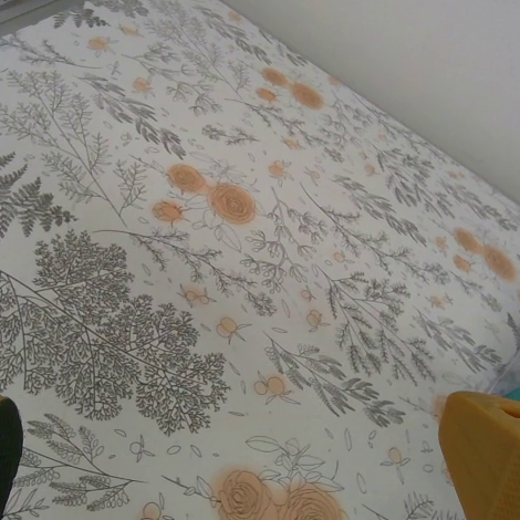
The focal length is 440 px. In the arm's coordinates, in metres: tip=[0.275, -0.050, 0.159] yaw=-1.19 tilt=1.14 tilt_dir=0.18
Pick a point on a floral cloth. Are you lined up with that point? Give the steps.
Floral cloth: pixel (152, 232)
Where the gripper would land if lowered vertically: (104, 506)
Gap right in the image ≈ 0.005 m
Gap up in the image ≈ 0.164 m
Image right, in the arm's axes = (cos(yaw), sin(yaw)) = (cos(-1.19), sin(-1.19)) = (0.372, -0.928)
Image up, in the arm's axes = (-sin(yaw), cos(yaw)) = (0.928, 0.372)
Move = gap right · image right + gap up · image up = 0.005 · (0.372, -0.928) + 0.164 · (0.928, 0.372) = (0.154, 0.056) m
Goal = tip + move = (0.275, -0.050) + (0.154, 0.056) = (0.429, 0.006) m
Length of the move = √(0.154² + 0.056²) = 0.164 m
Lined up (within 0.02 m)? 0.164 ≥ 0.02, so no
